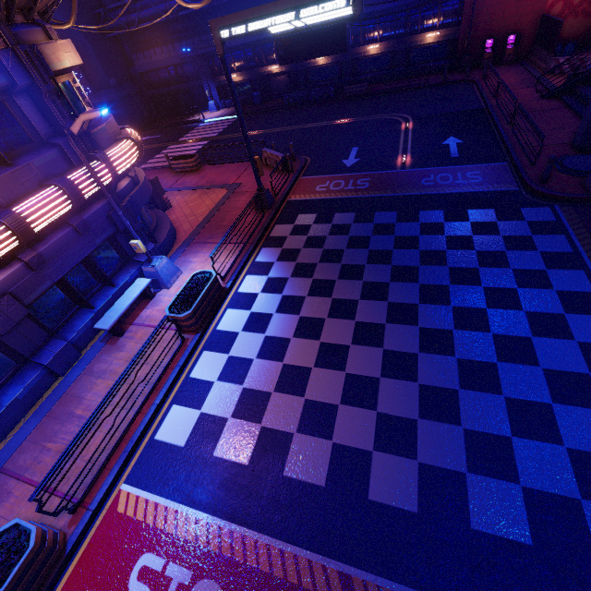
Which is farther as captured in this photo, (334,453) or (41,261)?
(41,261)

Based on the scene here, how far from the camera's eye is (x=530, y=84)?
20.5m

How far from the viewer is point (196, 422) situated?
25.7 ft

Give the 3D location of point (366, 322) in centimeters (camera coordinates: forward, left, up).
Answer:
(906, -217, -84)

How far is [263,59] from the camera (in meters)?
30.8

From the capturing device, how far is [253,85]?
33.2 m

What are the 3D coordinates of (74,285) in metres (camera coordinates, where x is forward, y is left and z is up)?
(10.62, 7.95, 0.35)

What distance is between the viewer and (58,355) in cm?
948

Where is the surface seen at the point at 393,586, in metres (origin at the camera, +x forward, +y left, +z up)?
(5.02, -1.67, -4.95)

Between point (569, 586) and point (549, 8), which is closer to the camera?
point (569, 586)

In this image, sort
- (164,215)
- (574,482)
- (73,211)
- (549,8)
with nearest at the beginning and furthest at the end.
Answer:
(574,482), (73,211), (164,215), (549,8)

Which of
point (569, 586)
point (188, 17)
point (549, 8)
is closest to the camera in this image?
point (569, 586)

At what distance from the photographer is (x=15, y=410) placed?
8602 mm

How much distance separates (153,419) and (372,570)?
6.18 meters

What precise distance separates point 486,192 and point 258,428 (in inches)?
516

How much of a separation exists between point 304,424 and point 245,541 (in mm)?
2520

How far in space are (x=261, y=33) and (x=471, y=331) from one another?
3512cm

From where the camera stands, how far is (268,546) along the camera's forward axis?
5.73 meters

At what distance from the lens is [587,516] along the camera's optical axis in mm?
5160

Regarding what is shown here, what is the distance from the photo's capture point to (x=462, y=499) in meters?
5.66

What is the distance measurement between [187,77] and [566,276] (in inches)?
1618

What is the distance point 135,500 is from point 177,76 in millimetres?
42182

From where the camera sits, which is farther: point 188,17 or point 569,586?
point 188,17
